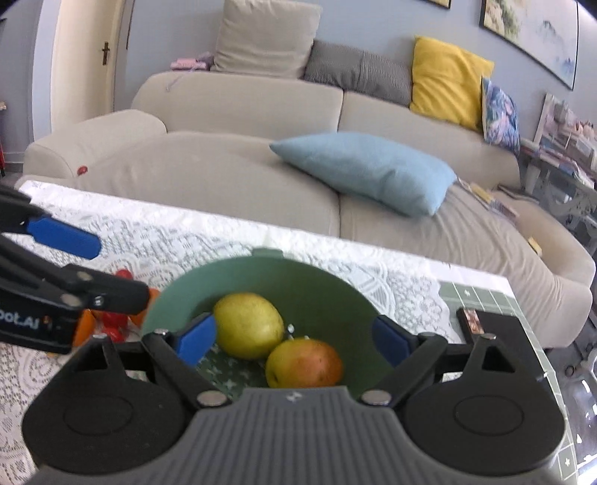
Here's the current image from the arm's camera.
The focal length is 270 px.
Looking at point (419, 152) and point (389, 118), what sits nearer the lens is point (419, 152).
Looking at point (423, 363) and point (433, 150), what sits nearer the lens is point (423, 363).
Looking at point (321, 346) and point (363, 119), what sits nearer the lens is point (321, 346).
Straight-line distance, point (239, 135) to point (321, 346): 96.7 cm.
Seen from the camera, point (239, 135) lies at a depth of 100.1 cm.
